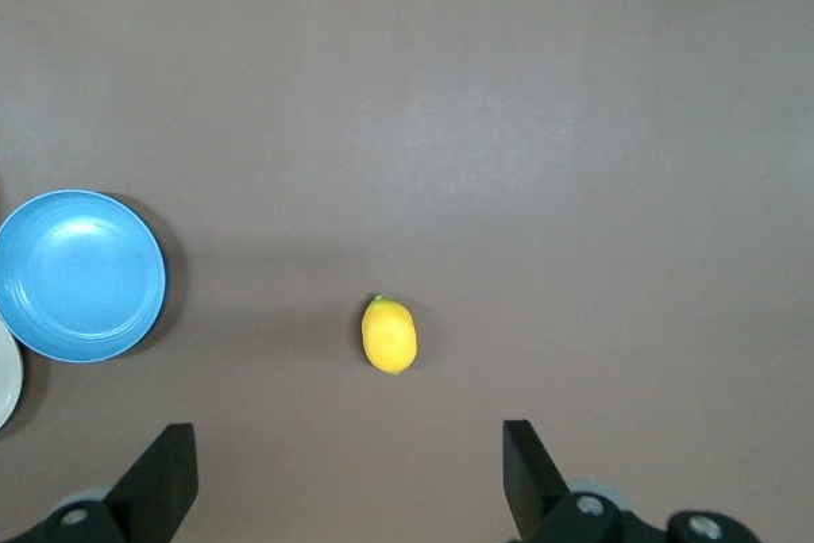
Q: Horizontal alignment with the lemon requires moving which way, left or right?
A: Right
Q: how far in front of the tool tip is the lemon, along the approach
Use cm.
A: Approximately 39.6cm
